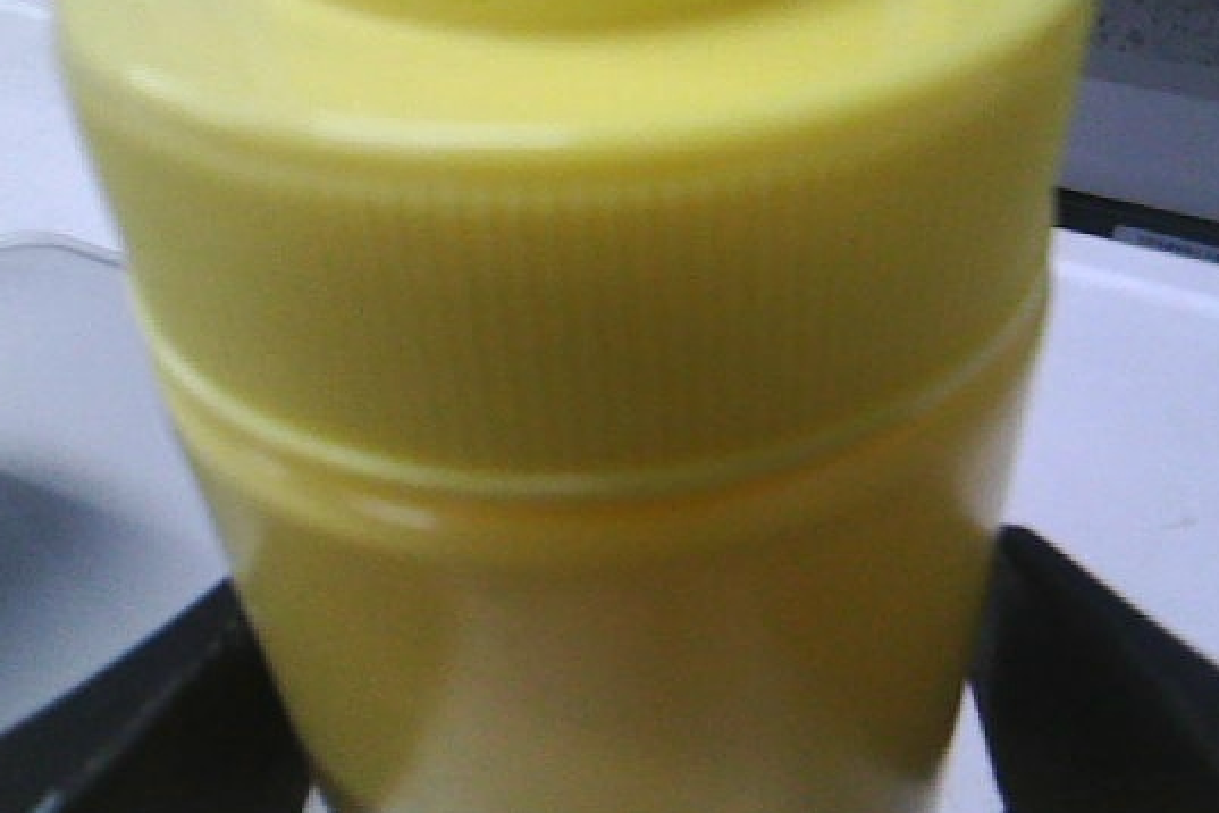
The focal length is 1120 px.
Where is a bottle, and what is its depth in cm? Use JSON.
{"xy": [575, 153], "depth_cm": 4.8}
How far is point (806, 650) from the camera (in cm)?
7.2
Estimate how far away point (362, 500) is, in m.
0.060
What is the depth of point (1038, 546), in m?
0.109
